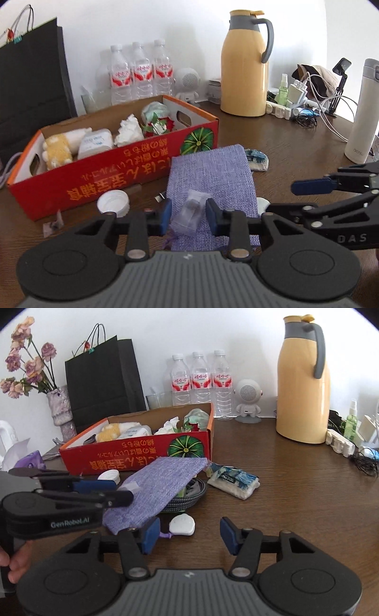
**Would you say the purple fabric pouch near [210, 180] or the red cardboard box near [123, 175] is farther from the camera?**
the red cardboard box

**I want to know how far the white cap near [113, 204] is from the camera. Measure in metres.**
0.194 m

**Camera-to-surface at [298, 43] range? Measure in metres.**
0.696 m

**Which has the lower depth value, the surface at [60, 168] or the surface at [166, 53]?**
the surface at [60, 168]

